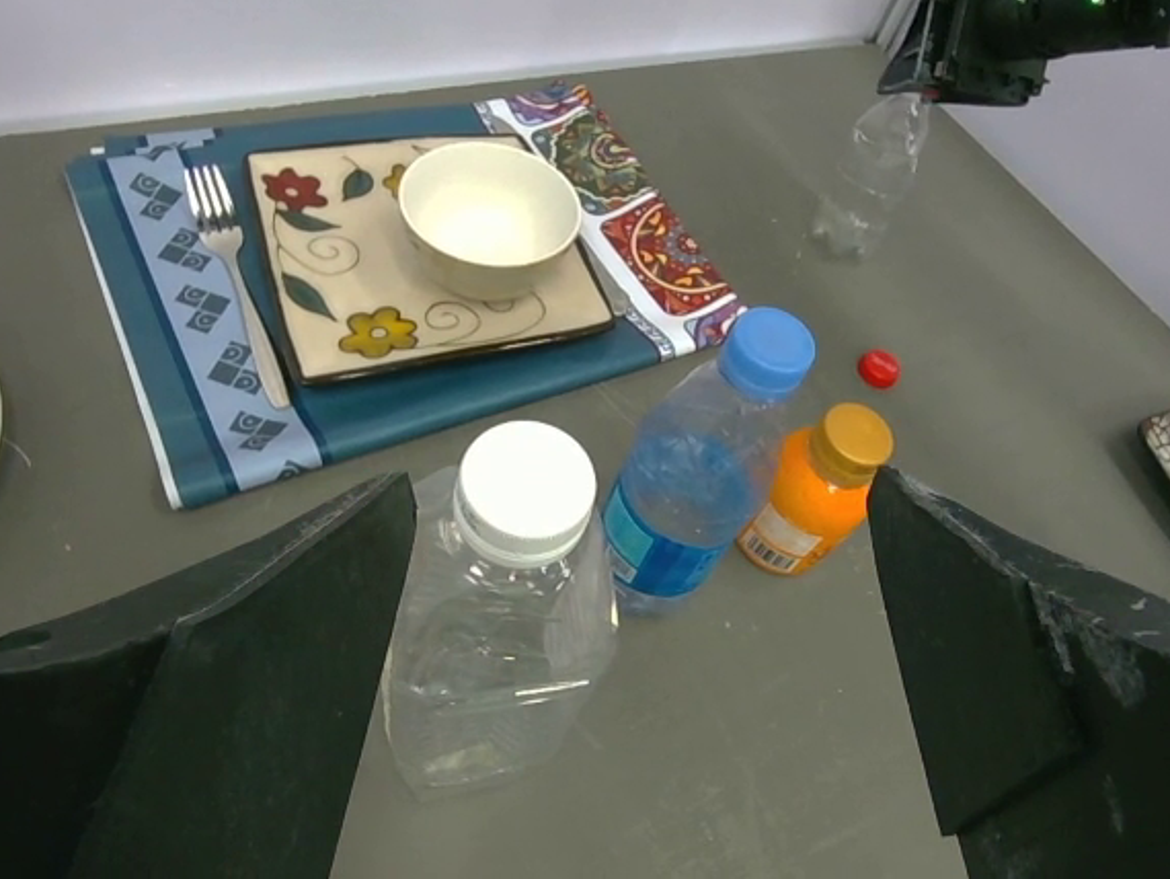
If a person described the blue cap near (766, 360) as being to the left of the fork near (208, 192) here, did they get it right?
no
Would the red cap near (879, 366) have to shift right in the image to move horizontally toward the fork near (208, 192)?
no
Which has less clearance from the photo's top edge, the red cap near (879, 366) or the fork near (208, 192)?
the fork
Which has less clearance from the photo's top edge, the fork near (208, 192) or the blue cap near (766, 360)?
the fork
The blue cap near (766, 360) sits toward which compass direction, west or east, if this photo was taken with the camera level and looking south?
west
